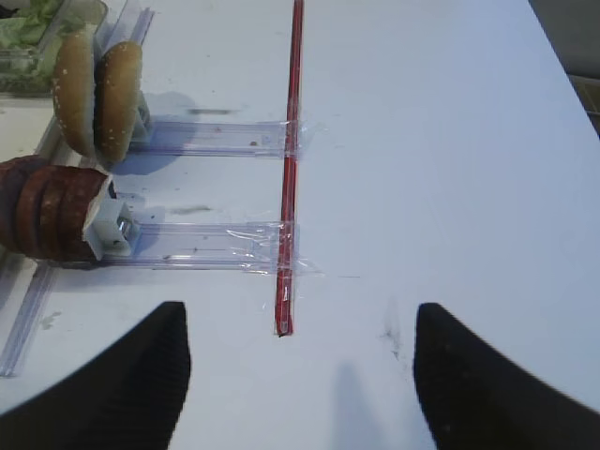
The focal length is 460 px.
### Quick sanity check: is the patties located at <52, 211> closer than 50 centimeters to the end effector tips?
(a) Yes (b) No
a

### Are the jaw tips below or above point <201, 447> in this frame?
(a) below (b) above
b

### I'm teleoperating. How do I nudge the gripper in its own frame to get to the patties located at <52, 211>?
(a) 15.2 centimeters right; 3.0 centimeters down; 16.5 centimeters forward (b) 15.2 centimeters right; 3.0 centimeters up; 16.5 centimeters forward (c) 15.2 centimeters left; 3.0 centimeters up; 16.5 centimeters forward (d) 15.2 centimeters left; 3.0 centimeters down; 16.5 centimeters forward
d

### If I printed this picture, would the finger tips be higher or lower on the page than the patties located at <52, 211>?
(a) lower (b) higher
a

